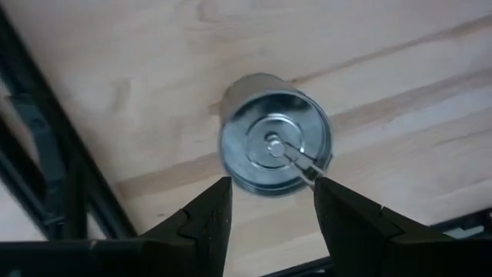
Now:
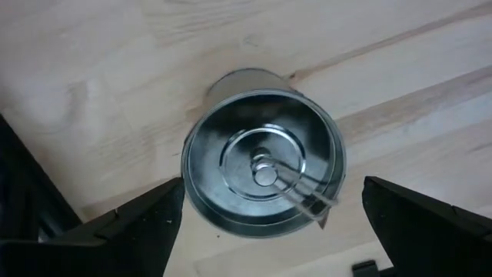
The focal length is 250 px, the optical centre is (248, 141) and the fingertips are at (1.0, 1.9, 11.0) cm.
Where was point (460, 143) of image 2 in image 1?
[427, 139]
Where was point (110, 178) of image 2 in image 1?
[143, 159]
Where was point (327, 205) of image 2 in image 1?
[319, 174]
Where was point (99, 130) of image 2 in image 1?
[137, 119]
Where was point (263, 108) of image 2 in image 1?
[276, 103]
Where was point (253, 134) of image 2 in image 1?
[267, 121]
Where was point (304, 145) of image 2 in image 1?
[304, 130]
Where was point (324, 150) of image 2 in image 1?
[317, 134]
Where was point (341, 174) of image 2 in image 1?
[329, 153]
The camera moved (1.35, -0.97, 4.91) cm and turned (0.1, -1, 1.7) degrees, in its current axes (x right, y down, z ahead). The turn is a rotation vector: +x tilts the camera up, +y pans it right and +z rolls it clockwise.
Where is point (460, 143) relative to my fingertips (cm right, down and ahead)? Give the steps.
Match in image 1: (427, 139)
Lens distortion: small
Without the rotation = (427, 139) rotated by (-0.1, 1, -1.7) degrees = (434, 134)
Shift in x = 434 − 460 = -26 px
Pixels from centre = 434 − 248 = 186 px
Depth = (focal length × move right − pixels from centre × move ahead) ÷ shift = (250 × 1.35 − 186 × 4.91) ÷ (-26) = (337.5 − 913.26) ÷ (-26) = -575.76 ÷ (-26) = 22.1 cm
Right of the camera ≈ 19.1 cm
Down from the camera ≈ 0.2 cm
Offset = (right, down, depth) − fingertips = (19.1, 0.2, 22.1) − (1.0, 1.9, 11.0) = (18.1, -1.7, 11.1) cm
Would closing now pinch that exact spot? no
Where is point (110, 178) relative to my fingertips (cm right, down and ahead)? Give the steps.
Match in image 1: (143, 159)
Lens distortion: small
Without the rotation = (143, 159) rotated by (-0.1, 1, -1.7) degrees = (149, 162)
Shift in x = 149 − 110 = 39 px
Pixels from centre = 149 − 248 = -99 px
Depth = (focal length × move right − pixels from centre × move ahead) ÷ shift = (250 × 1.35 − (-99) × 4.91) ÷ 39 = (337.5 − (-486.09)) ÷ 39 = 823.59 ÷ 39 = 21.1 cm
Right of the camera = (x − centre x) × depth ÷ focal length = (110 − 248) × 21.1 ÷ 250 = -11.6 cm
Down from the camera = (y − centre y) × depth ÷ focal length = (178 − 141) × 21.1 ÷ 250 = 3.1 cm
Offset = (right, down, depth) − fingertips = (-11.6, 3.1, 21.1) − (1.0, 1.9, 11.0) = (-12.6, 1.2, 10.1) cm
Would closing now pinch that exact spot? no
